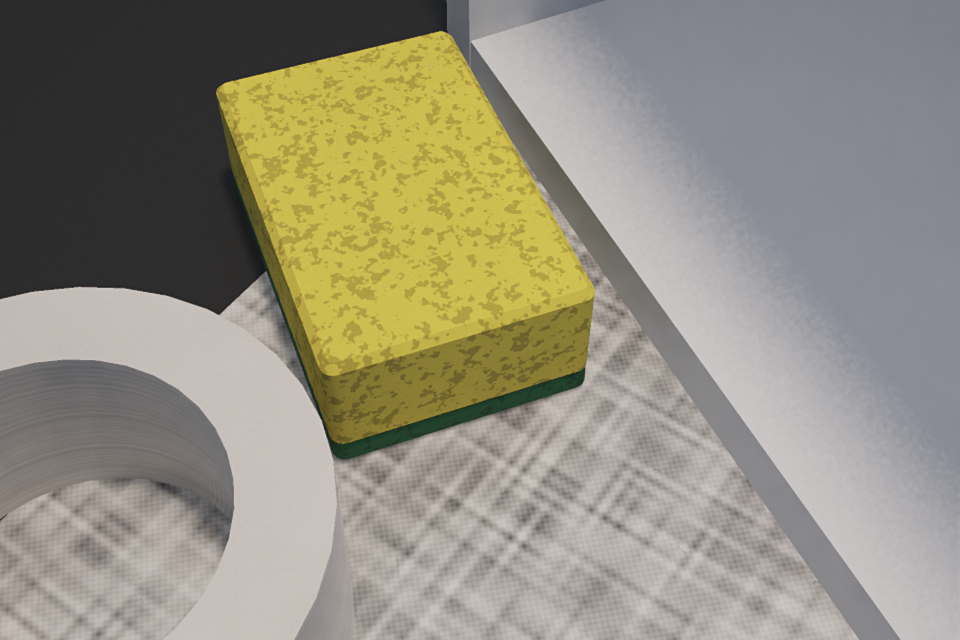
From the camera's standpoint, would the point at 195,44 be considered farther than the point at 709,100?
Yes

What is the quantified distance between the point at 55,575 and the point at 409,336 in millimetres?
98

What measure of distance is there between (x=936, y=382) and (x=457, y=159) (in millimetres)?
129

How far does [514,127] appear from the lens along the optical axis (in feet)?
1.234

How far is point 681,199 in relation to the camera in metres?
0.345

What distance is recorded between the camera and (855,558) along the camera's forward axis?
0.915 feet

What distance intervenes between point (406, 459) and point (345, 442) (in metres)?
0.017

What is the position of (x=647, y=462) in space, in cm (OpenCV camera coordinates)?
(4.1, 3.5, 31.3)

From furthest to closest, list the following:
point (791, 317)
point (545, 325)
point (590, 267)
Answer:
point (590, 267)
point (791, 317)
point (545, 325)

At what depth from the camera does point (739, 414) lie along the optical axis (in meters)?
0.302

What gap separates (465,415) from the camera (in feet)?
1.038

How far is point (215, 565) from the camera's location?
29.5cm

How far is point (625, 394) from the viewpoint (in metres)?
0.325

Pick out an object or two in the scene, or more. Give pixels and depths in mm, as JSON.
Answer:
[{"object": "sponge", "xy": [404, 242], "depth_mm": 306}]

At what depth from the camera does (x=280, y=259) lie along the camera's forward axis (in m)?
0.305

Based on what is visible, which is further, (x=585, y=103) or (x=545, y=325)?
(x=585, y=103)

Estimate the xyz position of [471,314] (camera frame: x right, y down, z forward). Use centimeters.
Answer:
(-0.2, -0.1, 29.3)

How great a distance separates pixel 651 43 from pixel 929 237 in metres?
0.103
